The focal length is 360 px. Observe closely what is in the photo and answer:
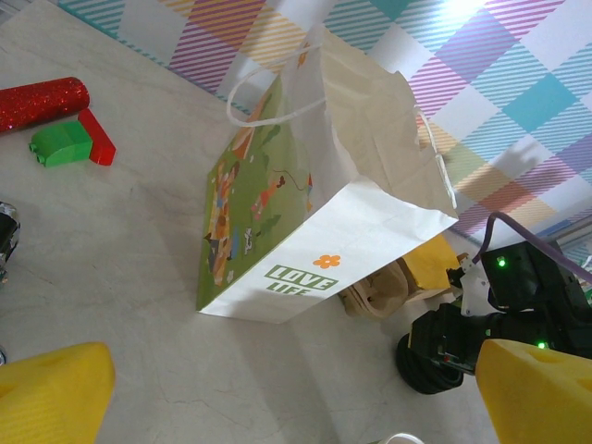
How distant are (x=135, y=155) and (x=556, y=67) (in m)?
0.659

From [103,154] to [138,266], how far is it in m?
0.141

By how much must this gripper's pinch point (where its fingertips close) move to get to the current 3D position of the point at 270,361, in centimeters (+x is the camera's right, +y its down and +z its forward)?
(-2.5, 12.8, 33.7)

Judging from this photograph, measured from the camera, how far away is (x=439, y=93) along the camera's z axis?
628 millimetres

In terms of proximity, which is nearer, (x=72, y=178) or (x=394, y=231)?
(x=394, y=231)

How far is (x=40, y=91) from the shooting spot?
39.6cm

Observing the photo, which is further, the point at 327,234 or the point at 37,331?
the point at 37,331

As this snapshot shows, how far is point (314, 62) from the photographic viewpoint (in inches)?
11.95

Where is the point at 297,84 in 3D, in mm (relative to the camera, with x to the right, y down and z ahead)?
(6, -126, 329)

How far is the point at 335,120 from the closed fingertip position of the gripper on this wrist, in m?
0.212

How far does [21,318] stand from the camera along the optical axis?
31.7 cm

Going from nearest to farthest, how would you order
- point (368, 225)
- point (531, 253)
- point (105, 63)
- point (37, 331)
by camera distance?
point (368, 225) → point (37, 331) → point (531, 253) → point (105, 63)

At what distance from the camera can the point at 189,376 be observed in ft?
1.217

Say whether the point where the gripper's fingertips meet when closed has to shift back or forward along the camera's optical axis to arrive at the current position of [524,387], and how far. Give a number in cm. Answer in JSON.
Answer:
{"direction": "back", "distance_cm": 1.7}

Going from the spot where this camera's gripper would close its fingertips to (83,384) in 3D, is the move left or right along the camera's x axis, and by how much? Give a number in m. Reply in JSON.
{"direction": "left", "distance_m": 0.048}

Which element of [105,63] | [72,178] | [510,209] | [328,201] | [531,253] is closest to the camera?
[328,201]

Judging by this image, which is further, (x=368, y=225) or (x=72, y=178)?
(x=72, y=178)

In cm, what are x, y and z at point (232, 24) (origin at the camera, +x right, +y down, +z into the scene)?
(-9.0, -30.8, 55.8)

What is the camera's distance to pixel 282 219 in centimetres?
30.4

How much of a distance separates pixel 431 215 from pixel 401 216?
0.023 meters

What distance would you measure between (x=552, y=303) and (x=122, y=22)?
68.4 centimetres

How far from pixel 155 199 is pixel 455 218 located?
34.5 centimetres

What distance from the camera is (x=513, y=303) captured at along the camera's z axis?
359mm

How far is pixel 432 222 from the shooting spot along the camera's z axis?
0.936 feet

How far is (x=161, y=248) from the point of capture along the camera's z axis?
0.425 meters

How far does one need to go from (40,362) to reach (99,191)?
38.3 cm

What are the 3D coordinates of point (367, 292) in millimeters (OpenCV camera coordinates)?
(116, 105, 548)
